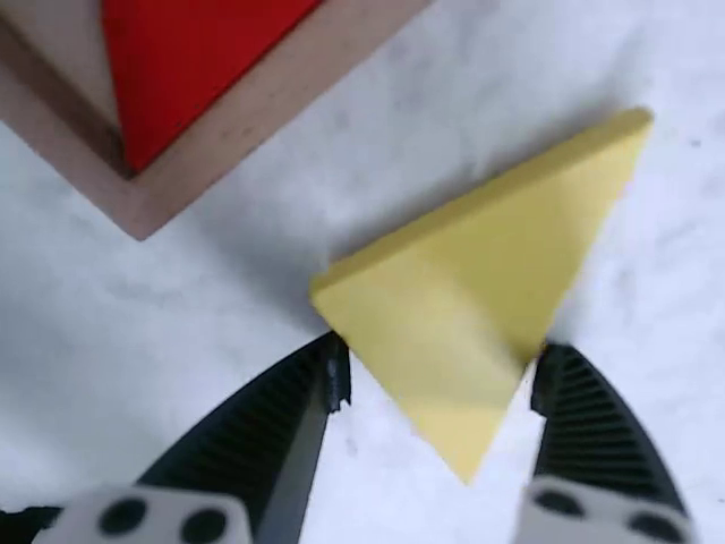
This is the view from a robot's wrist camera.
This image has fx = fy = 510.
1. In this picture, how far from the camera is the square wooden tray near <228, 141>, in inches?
4 in.
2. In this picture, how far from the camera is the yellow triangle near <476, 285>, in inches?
4 in.
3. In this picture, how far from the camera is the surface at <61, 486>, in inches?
7 in.
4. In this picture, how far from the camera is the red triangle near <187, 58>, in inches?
3 in.
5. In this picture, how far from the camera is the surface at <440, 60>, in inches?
3 in.
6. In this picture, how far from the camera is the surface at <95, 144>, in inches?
4 in.
